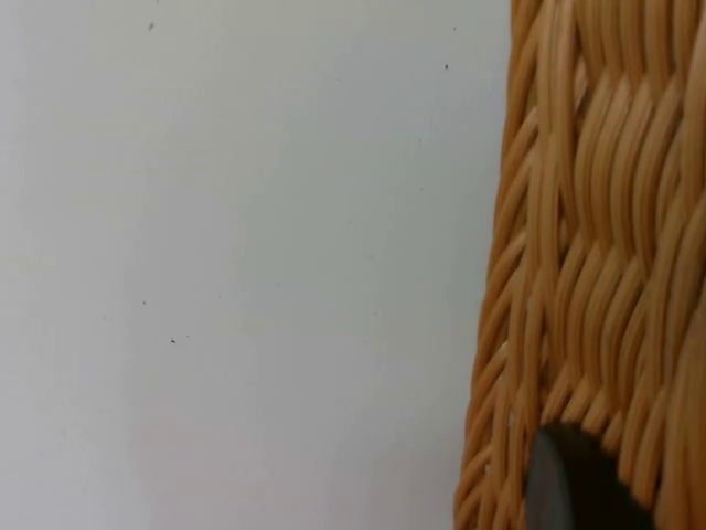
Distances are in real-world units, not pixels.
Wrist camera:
[INFO] the spot at pixel 466,128 → the spot at pixel 204,189 length: 0.093 m
[INFO] the spot at pixel 66,102 depth (from camera): 0.181 m
[INFO] distance the spot at pixel 193,18 to the spot at pixel 274,326: 0.094 m
[INFO] the spot at pixel 178,407 camera range: 0.208 m
[INFO] the spot at pixel 193,18 depth from viewpoint: 0.190 m
[INFO] the spot at pixel 274,326 z-depth: 0.216 m
[INFO] deeper of the spot at pixel 466,128 and the spot at pixel 204,189: The spot at pixel 466,128
